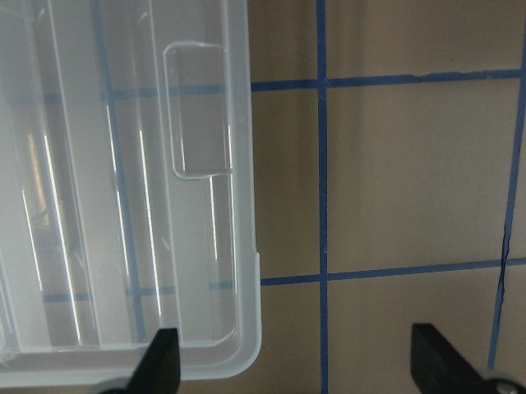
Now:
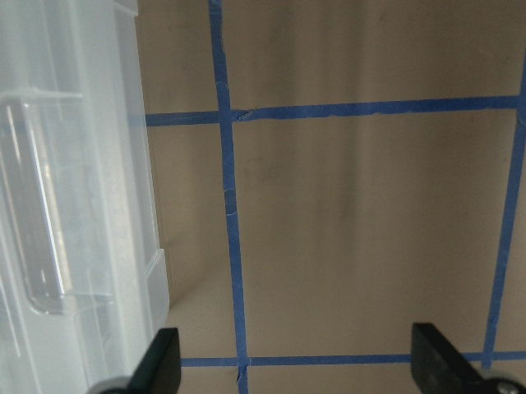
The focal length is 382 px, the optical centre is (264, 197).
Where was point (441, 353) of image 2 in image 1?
on the gripper
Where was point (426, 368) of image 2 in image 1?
on the gripper
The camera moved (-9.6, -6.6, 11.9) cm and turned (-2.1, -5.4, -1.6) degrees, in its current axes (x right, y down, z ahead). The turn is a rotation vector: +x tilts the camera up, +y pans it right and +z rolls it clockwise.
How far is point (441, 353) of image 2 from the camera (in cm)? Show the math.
Match in image 1: it moves with the camera, so can't triangulate
Estimated depth ≈ 12.1 cm
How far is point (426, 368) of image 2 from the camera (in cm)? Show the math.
Match in image 1: it moves with the camera, so can't triangulate
Estimated depth ≈ 13.1 cm
